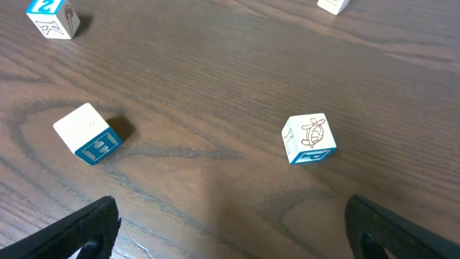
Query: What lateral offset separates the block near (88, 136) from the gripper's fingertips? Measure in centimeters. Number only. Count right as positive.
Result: -10.1
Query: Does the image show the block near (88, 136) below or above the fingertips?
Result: above
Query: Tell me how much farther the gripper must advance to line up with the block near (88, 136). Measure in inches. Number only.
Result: 3.0
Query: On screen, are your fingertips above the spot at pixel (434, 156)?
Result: no
